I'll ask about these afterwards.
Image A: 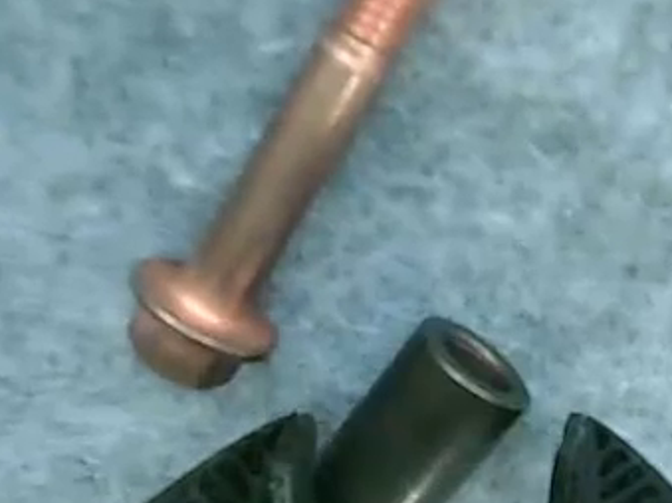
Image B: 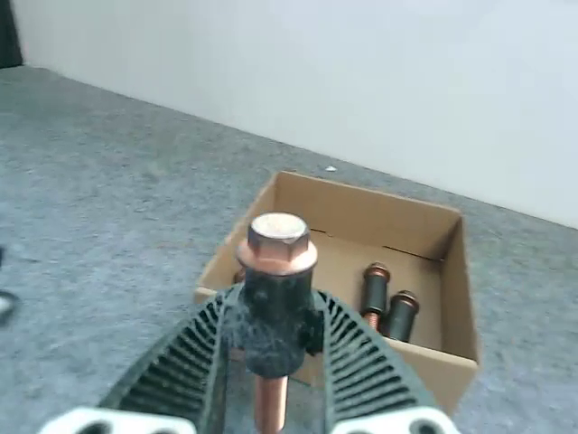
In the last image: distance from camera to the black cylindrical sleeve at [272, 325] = 4.1 inches.
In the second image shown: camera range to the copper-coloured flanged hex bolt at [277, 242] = 3.7 inches.
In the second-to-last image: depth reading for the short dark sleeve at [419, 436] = 4.4 inches.
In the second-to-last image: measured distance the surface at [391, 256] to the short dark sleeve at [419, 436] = 1.0 inches.
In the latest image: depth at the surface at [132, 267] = 12.0 inches.
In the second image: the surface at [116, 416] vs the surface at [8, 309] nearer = The surface at [116, 416].
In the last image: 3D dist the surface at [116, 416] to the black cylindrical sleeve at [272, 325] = 1.6 inches.
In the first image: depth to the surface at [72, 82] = 4.6 inches.
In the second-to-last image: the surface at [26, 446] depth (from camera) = 5.4 inches.
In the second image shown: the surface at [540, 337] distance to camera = 11.4 inches.
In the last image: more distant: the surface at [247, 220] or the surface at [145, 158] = The surface at [145, 158].
